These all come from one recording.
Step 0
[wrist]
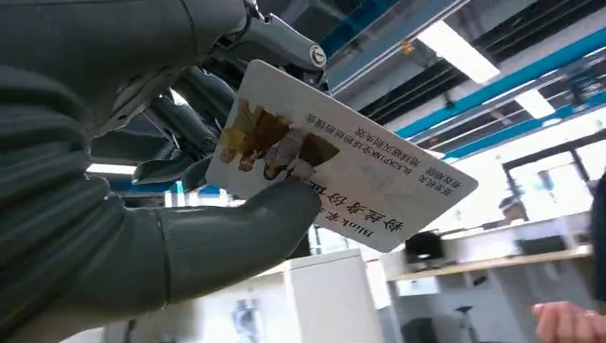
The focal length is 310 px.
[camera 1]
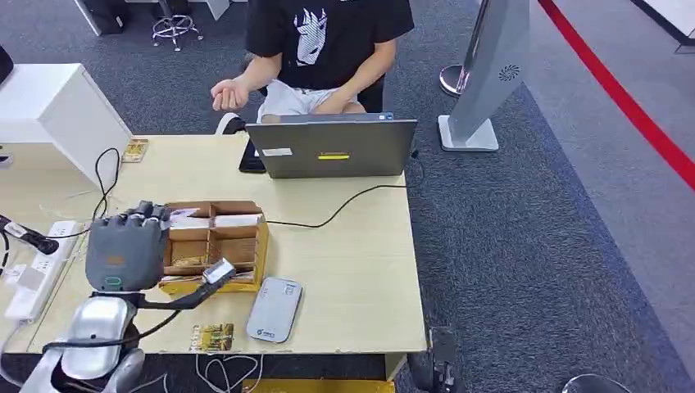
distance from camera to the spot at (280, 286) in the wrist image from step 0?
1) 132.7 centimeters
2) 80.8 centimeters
2)
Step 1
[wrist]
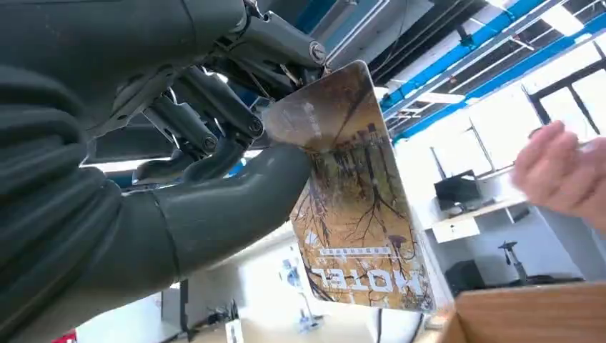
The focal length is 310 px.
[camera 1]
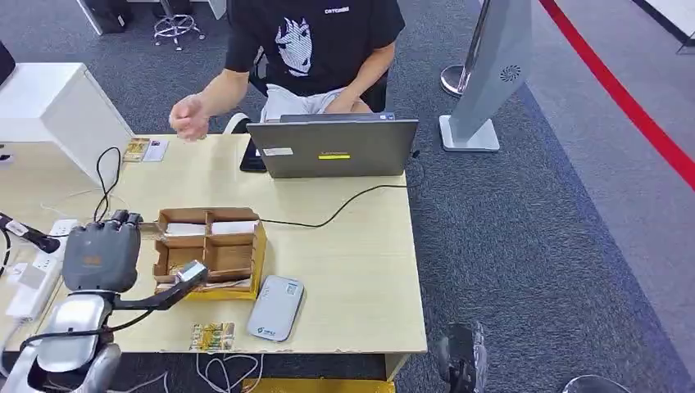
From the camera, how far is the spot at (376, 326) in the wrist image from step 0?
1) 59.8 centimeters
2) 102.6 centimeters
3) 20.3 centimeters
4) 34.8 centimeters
1)
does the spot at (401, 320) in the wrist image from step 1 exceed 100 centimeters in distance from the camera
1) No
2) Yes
1)
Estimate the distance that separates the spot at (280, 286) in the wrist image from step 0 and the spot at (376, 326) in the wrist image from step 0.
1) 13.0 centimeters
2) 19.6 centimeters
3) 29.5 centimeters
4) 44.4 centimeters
3)
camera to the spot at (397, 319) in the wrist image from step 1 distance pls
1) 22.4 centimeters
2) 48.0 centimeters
2)
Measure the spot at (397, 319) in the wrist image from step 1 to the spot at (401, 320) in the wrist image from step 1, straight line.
0.6 centimeters.
